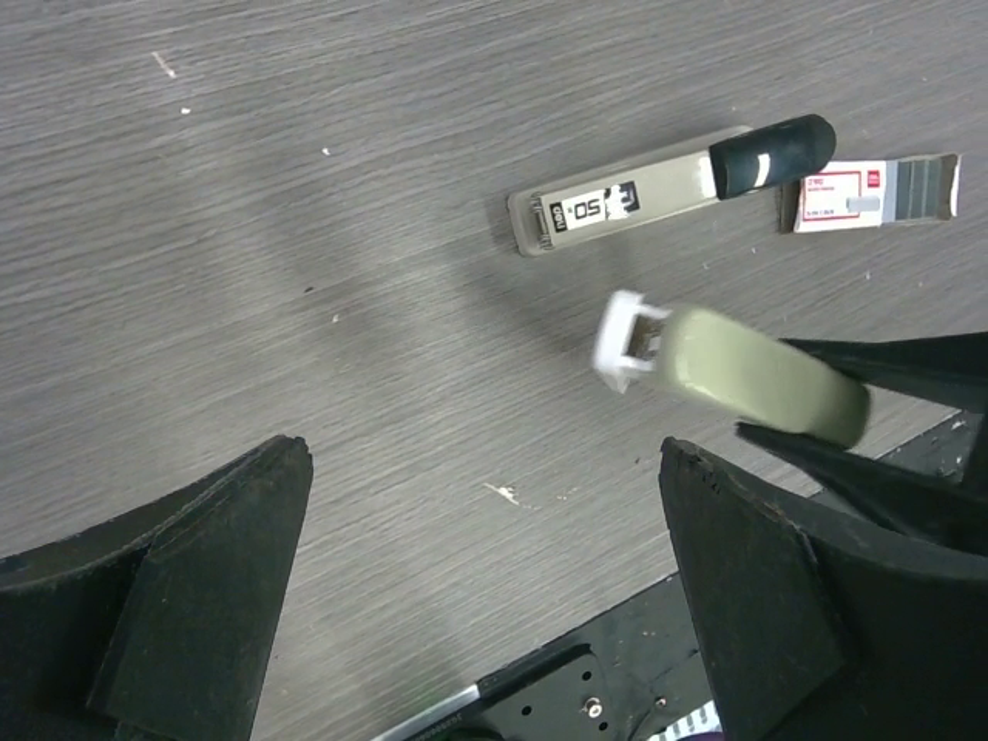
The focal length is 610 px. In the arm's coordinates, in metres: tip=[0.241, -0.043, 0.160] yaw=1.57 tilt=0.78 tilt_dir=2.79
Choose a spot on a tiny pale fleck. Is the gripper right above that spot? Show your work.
Tiny pale fleck: pixel (502, 493)
Spot straight below the gripper: (383, 365)
Offset right in the picture ≈ 0.061 m
Offset up in the picture ≈ -0.072 m
Picture right, in the arm's axes = (cos(yaw), sin(yaw)) = (cos(1.57), sin(1.57)) = (0.001, 1.000)
Picture up, in the arm's axes = (-sin(yaw), cos(yaw)) = (-1.000, 0.001)
Move = offset right · picture right + offset up · picture up = 0.061 · (0.001, 1.000) + (-0.072) · (-1.000, 0.001) = (0.072, 0.061) m
New position = tip + move = (0.241, -0.043) + (0.072, 0.061) = (0.313, 0.018) m
Distance to move = √(0.072² + 0.061²) = 0.094 m
Lined up (within 0.02 m)? 0.094 ≥ 0.02, so no
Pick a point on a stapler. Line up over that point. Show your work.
Stapler: pixel (664, 189)
Spot straight below the gripper: (383, 365)
Offset right in the picture ≈ 0.120 m
Offset up in the picture ≈ 0.081 m
Picture right, in the arm's axes = (cos(yaw), sin(yaw)) = (cos(1.57), sin(1.57)) = (0.001, 1.000)
Picture up, in the arm's axes = (-sin(yaw), cos(yaw)) = (-1.000, 0.001)
Move = offset right · picture right + offset up · picture up = 0.120 · (0.001, 1.000) + 0.081 · (-1.000, 0.001) = (-0.081, 0.120) m
New position = tip + move = (0.241, -0.043) + (-0.081, 0.120) = (0.160, 0.077) m
Distance to move = √((-0.081)² + 0.120²) = 0.145 m
Lined up already (within 0.02 m)? 0.145 ≥ 0.02, so no
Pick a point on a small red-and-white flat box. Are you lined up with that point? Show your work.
Small red-and-white flat box: pixel (872, 192)
Spot straight below the gripper: (383, 365)
Offset right in the picture ≈ 0.290 m
Offset up in the picture ≈ 0.092 m
Picture right, in the arm's axes = (cos(yaw), sin(yaw)) = (cos(1.57), sin(1.57)) = (0.001, 1.000)
Picture up, in the arm's axes = (-sin(yaw), cos(yaw)) = (-1.000, 0.001)
Move = offset right · picture right + offset up · picture up = 0.290 · (0.001, 1.000) + 0.092 · (-1.000, 0.001) = (-0.092, 0.290) m
New position = tip + move = (0.241, -0.043) + (-0.092, 0.290) = (0.149, 0.247) m
Distance to move = √((-0.092)² + 0.290²) = 0.304 m
Lined up (within 0.02 m)? 0.304 ≥ 0.02, so no
